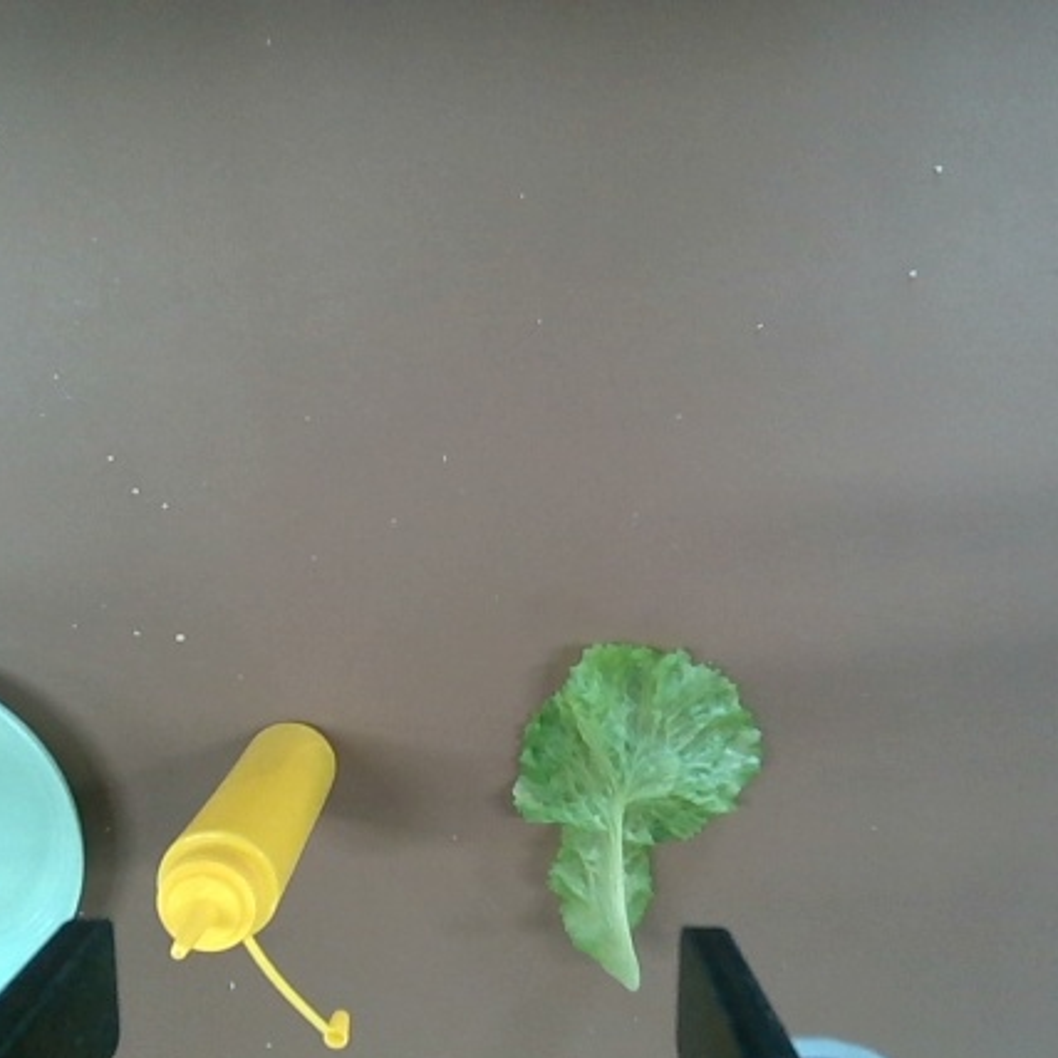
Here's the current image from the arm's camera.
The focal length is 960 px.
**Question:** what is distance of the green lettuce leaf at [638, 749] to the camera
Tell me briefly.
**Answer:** I'd say 0.47m.

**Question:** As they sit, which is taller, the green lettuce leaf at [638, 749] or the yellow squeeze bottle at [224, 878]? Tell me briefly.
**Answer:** The yellow squeeze bottle is taller.

